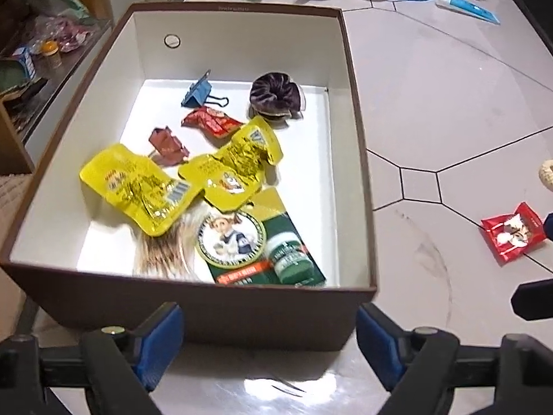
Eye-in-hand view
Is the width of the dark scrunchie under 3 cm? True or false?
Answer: False
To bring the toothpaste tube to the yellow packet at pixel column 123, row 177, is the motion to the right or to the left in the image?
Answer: left
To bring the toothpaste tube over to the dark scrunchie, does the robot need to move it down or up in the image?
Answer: down
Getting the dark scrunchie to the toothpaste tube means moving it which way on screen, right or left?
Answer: right
